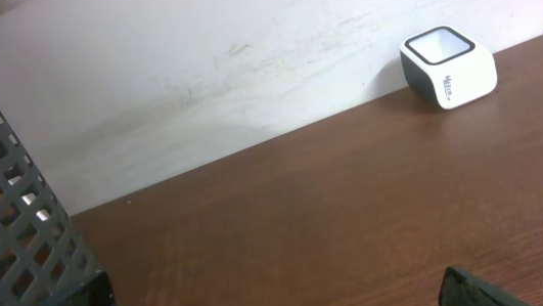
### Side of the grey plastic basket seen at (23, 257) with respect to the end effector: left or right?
Left.

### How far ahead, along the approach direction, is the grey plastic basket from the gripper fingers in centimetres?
~14.6 centimeters.

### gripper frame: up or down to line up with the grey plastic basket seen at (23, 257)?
Down.

